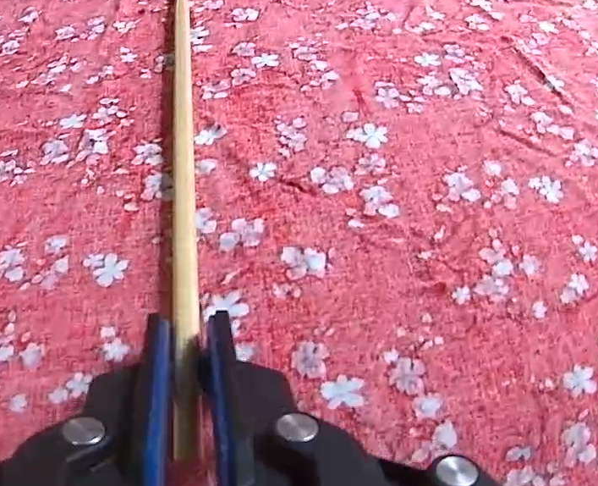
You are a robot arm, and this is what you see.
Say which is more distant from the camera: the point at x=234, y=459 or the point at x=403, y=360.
point at x=403, y=360

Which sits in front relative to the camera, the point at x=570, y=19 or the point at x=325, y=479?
point at x=325, y=479

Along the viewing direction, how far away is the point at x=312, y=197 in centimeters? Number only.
15.4

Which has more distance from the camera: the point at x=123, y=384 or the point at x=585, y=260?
point at x=585, y=260

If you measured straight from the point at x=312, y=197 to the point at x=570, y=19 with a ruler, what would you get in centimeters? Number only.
17.6

